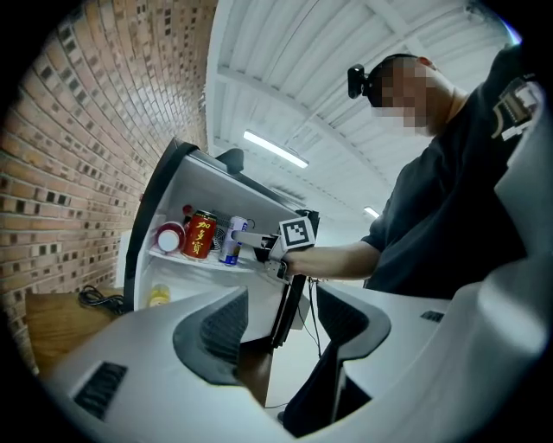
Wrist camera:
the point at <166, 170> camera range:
0.6 feet
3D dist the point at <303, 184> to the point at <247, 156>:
5.9 feet
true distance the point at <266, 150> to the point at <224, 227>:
9.7 feet
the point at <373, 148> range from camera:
5.9 feet
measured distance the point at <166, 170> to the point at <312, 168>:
10.7 feet
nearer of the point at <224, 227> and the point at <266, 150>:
The point at <224, 227>
